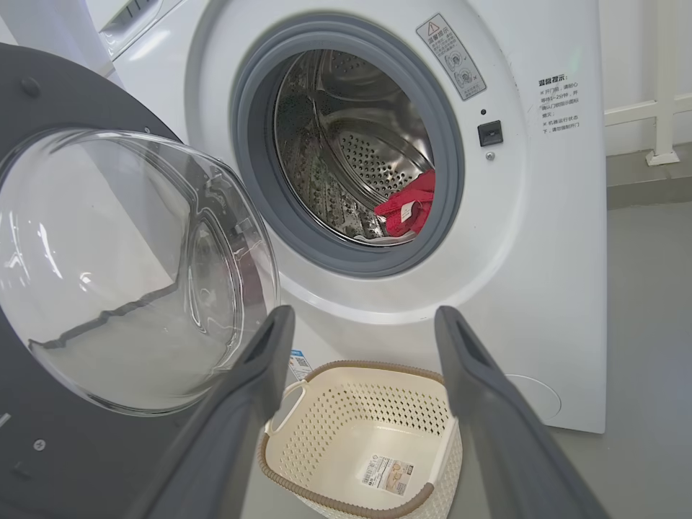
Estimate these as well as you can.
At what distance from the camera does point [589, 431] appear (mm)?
It's roughly 455mm from the lens.

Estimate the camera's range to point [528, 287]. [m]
Around 0.379m.

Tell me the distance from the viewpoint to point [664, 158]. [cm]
It's 82.9cm away.

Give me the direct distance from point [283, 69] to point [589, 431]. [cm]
About 61.4cm apart.

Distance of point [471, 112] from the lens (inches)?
Roughly 12.9in.

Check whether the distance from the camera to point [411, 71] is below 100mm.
nope

